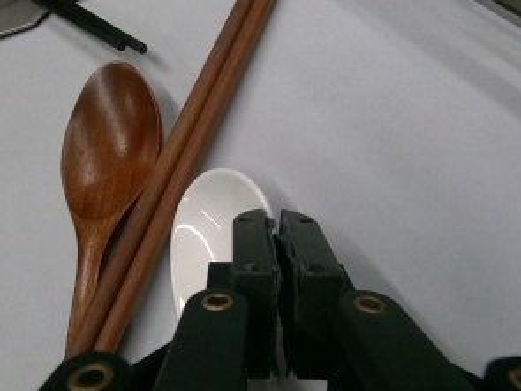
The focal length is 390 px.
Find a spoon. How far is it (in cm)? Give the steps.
Location: (221, 195)
Opposite edges: (170, 266), (250, 178)
Apparent size = √((250 − 170)² + (266 − 178)²) = 119 px
True size ≈ 3.4 cm
Depth = focal length × true size / apparent size = 390 × 3.4 / 119 = 11.1 cm
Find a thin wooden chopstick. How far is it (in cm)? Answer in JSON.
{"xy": [156, 234], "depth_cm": 11.4}
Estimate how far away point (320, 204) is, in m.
0.13
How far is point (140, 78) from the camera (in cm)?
14.7
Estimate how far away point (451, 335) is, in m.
0.10
